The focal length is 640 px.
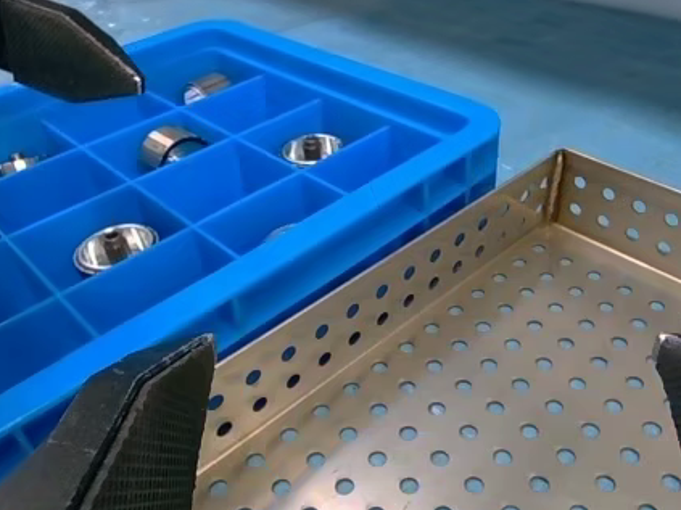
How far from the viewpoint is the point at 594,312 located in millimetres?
250

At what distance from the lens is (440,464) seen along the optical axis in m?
0.204

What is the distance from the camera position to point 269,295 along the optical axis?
21.0 cm

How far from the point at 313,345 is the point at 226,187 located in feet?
0.403

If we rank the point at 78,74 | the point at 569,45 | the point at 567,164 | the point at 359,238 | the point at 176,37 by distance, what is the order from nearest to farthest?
the point at 78,74 → the point at 359,238 → the point at 567,164 → the point at 176,37 → the point at 569,45

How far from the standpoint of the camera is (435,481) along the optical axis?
0.198m

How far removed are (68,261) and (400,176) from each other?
145mm

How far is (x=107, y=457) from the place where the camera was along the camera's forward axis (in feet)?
0.217

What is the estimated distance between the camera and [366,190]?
23.5 cm

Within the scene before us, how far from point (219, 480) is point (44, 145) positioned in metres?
0.233

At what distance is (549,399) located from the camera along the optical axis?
219 millimetres

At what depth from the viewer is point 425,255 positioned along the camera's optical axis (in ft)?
0.801

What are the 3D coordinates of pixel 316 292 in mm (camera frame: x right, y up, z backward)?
(-8, -13, -226)

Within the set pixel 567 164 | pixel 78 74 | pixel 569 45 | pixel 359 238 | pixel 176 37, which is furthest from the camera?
pixel 569 45

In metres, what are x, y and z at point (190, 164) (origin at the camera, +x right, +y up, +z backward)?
(-0.069, 0.041, -0.301)

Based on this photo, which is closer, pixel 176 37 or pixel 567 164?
pixel 567 164

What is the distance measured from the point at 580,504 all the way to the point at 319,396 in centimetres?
9.4

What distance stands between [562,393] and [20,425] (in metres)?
0.170

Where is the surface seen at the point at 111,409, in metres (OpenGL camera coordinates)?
(-0.026, -0.018, -0.073)

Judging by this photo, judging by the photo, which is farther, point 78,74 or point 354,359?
point 354,359

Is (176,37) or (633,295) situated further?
(176,37)

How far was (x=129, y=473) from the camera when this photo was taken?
0.069 m

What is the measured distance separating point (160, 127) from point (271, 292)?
16.3 cm
